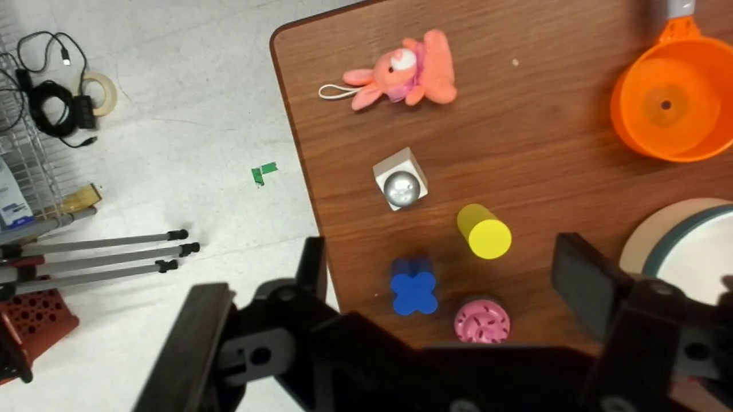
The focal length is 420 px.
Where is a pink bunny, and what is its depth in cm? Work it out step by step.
Location: (410, 76)
Opposite edges: (361, 88), (452, 63)
Span in pixels = sqrt((452 - 361)**2 + (88 - 63)**2) = 94 px
Physical span ~ 7.4 cm
Depth = focal length * physical span / span in pixels = 420 * 7.4 / 94 = 33.1 cm
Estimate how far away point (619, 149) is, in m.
0.344
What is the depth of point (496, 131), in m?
0.350
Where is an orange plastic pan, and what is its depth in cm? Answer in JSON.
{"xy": [673, 92], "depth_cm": 32.6}
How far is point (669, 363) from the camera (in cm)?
8.2
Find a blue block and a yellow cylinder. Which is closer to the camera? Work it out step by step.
Blue block: pixel (413, 278), depth ~ 34.2 cm
Yellow cylinder: pixel (487, 233), depth ~ 30.3 cm
Compare the depths: 30.3 < 34.2
Closer to the camera: yellow cylinder
